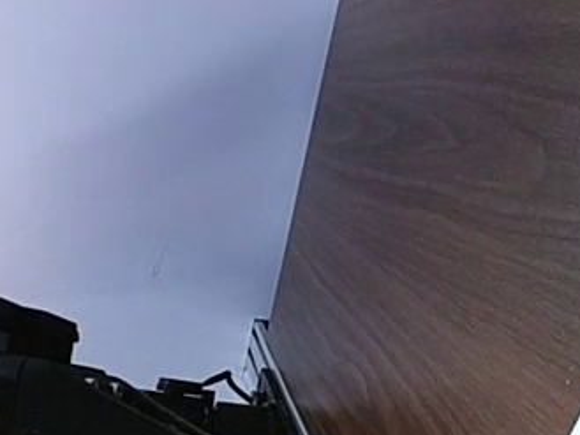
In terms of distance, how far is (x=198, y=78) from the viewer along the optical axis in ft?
2.270

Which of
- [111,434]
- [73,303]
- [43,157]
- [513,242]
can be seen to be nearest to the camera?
[111,434]

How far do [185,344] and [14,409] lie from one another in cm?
63.4

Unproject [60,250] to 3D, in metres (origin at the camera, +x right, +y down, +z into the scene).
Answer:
(-0.285, 0.045, 0.709)

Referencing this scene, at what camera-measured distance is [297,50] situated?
0.703 m

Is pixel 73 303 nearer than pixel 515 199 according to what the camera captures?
No

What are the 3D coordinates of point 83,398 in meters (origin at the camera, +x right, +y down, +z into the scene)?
(-0.057, 0.051, 0.154)

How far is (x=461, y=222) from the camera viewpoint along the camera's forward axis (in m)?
0.324

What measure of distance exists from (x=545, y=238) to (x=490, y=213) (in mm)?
50

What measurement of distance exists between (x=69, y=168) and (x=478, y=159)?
525 millimetres

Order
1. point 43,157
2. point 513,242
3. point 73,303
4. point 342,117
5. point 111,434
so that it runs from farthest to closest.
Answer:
point 73,303, point 43,157, point 342,117, point 513,242, point 111,434

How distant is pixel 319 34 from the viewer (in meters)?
0.704

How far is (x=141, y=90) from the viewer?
684 mm

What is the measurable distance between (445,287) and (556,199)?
101 millimetres

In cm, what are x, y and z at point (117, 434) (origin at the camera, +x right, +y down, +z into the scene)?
(-4.8, 6.1, 15.5)

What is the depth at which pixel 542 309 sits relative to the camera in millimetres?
244

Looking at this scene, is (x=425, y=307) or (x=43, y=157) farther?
(x=43, y=157)

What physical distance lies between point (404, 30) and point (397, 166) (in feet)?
0.369

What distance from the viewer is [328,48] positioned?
0.700 meters

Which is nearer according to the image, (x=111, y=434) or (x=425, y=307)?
(x=111, y=434)

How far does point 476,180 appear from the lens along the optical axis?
31.5 centimetres

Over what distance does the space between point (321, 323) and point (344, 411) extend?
106 mm

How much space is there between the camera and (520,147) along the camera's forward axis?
279 mm
